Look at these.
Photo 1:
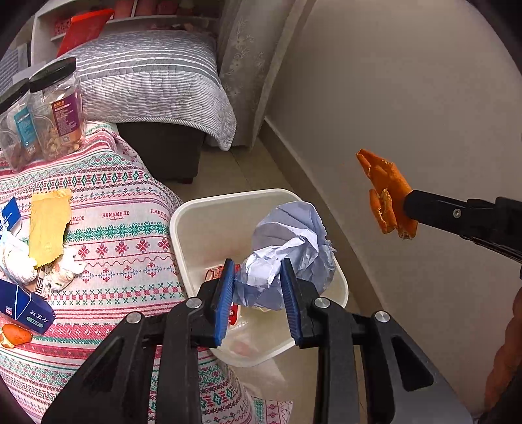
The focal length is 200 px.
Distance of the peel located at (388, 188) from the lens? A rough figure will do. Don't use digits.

eleven centimetres

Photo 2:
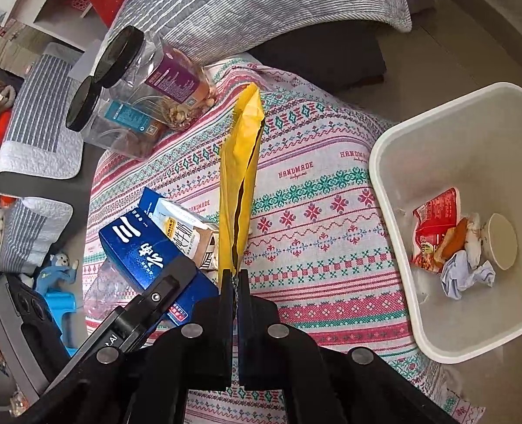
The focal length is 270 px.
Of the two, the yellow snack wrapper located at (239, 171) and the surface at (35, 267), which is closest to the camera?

the yellow snack wrapper located at (239, 171)

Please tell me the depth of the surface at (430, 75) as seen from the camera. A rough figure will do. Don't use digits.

forty-four centimetres

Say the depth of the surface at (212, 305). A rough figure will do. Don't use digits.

ten centimetres

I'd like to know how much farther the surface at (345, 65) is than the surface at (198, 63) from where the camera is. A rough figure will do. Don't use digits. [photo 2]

six centimetres

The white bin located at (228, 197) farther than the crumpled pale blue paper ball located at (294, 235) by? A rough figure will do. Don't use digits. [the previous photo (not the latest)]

sixteen centimetres

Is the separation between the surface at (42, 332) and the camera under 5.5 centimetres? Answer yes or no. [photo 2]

no

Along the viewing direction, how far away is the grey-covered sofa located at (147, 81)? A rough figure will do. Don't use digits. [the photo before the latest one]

twenty-seven centimetres

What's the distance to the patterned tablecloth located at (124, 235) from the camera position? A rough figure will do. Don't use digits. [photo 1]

twenty-one centimetres

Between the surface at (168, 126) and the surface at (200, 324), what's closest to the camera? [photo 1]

the surface at (200, 324)

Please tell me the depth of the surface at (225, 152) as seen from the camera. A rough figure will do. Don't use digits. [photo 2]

fourteen centimetres

